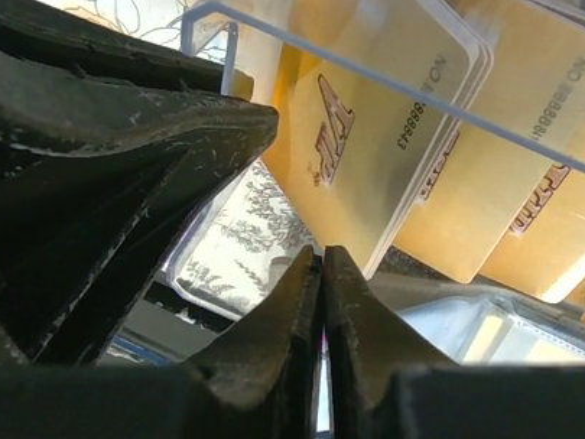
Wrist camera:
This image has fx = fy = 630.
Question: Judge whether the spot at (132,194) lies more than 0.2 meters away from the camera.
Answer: Nope.

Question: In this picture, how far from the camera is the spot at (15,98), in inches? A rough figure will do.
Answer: Roughly 3 inches.

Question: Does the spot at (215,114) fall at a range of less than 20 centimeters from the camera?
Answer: Yep.

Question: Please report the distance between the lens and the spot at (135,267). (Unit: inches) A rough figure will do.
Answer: Roughly 5 inches.

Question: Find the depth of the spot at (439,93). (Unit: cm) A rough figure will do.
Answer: Roughly 12 centimeters.

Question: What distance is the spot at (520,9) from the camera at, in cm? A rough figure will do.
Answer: Roughly 12 centimeters.

